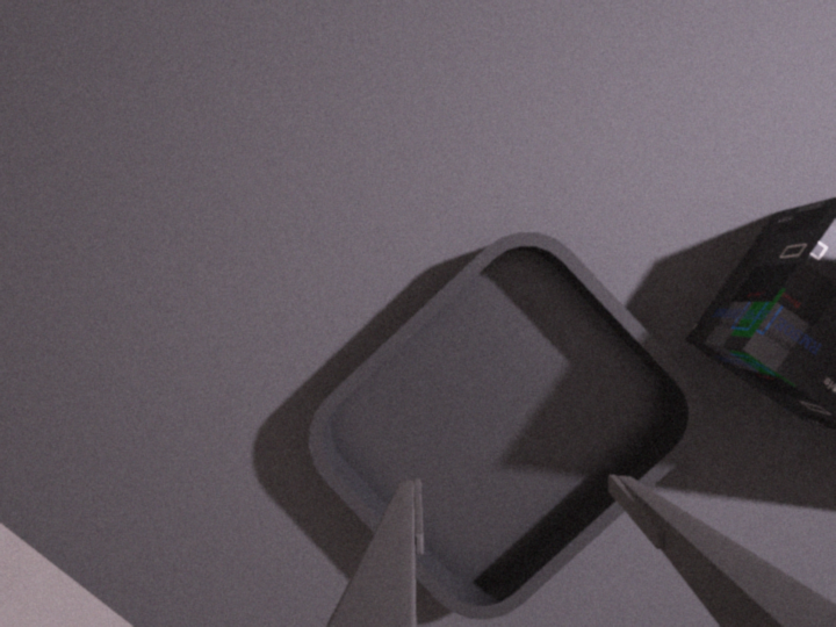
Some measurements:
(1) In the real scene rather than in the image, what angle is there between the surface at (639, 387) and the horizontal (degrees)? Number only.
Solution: 0
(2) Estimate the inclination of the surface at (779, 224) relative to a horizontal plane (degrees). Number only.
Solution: 90
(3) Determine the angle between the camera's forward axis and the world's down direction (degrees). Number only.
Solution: 2
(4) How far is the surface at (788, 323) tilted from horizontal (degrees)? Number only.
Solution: 0
